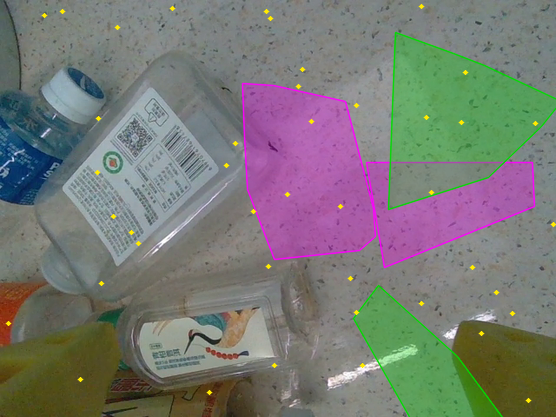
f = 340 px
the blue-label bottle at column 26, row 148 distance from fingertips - 20 cm
